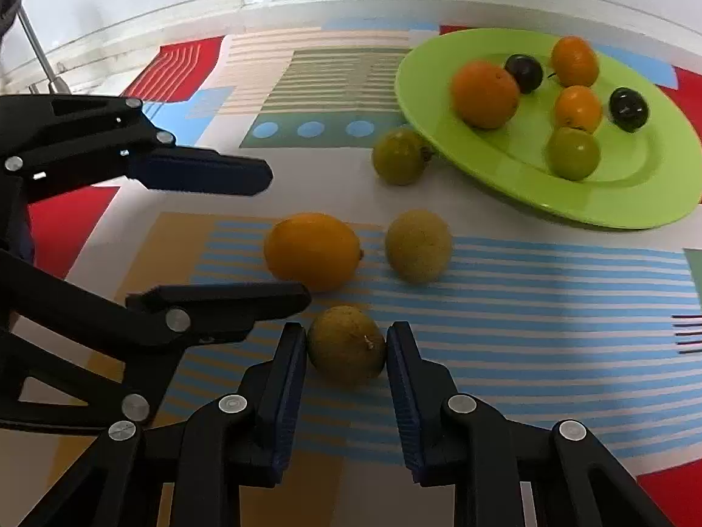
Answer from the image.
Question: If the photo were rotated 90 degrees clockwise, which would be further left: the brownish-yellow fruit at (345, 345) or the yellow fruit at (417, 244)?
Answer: the brownish-yellow fruit

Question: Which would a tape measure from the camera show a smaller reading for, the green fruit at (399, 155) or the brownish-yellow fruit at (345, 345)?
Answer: the brownish-yellow fruit

